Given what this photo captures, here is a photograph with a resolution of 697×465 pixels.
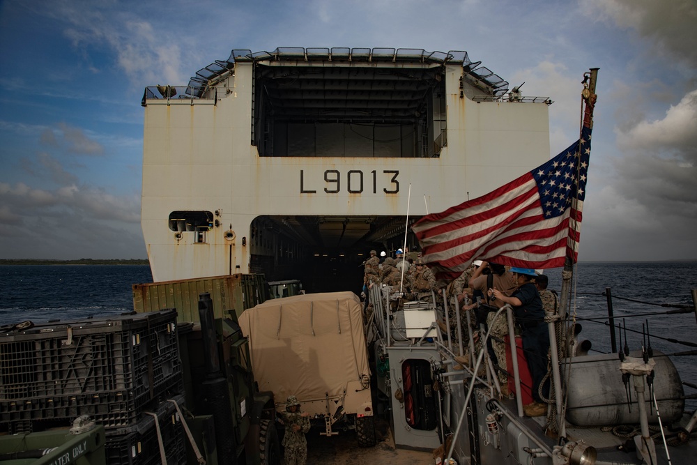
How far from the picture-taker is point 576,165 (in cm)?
423

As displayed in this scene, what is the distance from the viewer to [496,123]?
1515 cm

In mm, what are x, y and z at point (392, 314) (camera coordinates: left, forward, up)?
(-838, 8523, -1581)

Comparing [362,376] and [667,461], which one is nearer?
[667,461]

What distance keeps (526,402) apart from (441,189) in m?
11.0

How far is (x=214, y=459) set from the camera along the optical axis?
4.50 meters

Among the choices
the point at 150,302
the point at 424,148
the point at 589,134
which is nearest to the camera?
the point at 589,134

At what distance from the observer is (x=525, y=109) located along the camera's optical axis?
49.8 feet

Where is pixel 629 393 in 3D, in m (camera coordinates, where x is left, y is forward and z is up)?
(-2.33, 3.67, -1.33)

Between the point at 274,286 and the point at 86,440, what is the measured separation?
573 inches

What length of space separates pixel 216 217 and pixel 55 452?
12.4 meters

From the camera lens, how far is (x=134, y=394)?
10.3 feet

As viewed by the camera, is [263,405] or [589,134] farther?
[263,405]

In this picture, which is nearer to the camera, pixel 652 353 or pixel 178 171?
pixel 652 353

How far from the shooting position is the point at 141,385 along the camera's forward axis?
10.6ft

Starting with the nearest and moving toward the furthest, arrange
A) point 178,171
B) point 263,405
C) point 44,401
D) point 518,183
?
point 44,401 < point 518,183 < point 263,405 < point 178,171

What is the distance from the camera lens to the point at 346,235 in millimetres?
29125

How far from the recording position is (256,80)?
1549cm

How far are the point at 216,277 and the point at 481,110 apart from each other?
33.6 ft

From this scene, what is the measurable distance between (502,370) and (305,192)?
10638 mm

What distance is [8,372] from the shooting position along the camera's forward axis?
3.15 metres

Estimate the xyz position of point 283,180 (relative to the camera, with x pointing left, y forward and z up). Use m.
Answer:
(2.14, 14.54, 1.71)

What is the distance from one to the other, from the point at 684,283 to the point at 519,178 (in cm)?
6383
